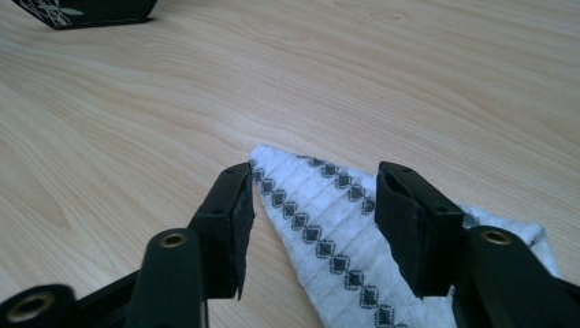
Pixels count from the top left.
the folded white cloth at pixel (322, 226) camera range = 16.4 cm
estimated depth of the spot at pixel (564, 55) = 23.2 cm
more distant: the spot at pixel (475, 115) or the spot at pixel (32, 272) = The spot at pixel (475, 115)
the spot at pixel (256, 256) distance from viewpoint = 17.5 cm
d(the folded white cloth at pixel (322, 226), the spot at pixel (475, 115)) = 14.2 cm
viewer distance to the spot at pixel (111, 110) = 24.6 cm
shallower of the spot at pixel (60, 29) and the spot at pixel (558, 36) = The spot at pixel (558, 36)
